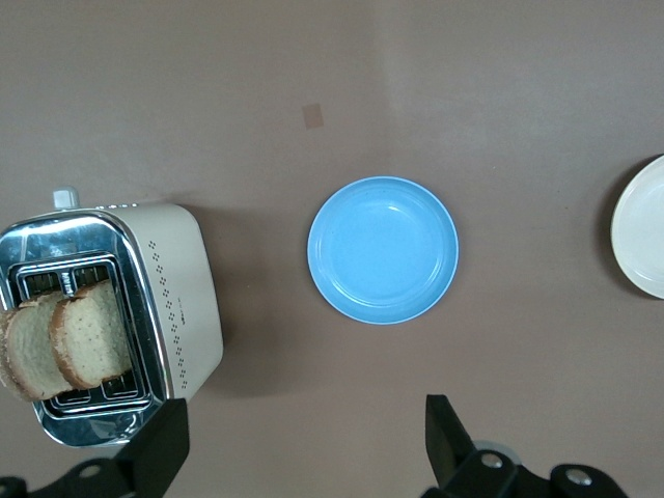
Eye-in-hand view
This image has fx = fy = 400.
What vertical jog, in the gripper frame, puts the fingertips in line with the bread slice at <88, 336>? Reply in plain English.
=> Move 3.8 cm down.
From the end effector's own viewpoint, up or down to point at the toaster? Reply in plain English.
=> Nudge it up.
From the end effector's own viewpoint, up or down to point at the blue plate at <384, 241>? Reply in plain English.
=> Nudge it up.
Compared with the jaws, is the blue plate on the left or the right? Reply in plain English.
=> The answer is right.
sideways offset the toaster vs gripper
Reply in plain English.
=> Around 18.3 cm to the left.
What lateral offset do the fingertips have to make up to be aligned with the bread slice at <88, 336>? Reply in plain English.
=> I'd say 22.8 cm to the left.
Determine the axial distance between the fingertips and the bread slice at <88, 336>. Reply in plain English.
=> Something like 21.8 cm.
